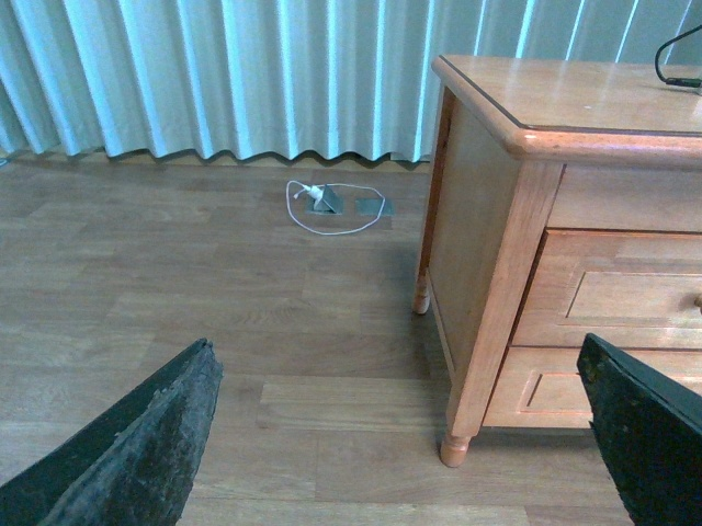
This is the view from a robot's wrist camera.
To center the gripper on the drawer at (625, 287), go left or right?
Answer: right
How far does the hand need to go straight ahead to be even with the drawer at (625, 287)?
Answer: roughly 0.293 meters
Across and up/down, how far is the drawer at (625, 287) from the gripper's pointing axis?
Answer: right: 0.270 meters, down: 0.170 meters
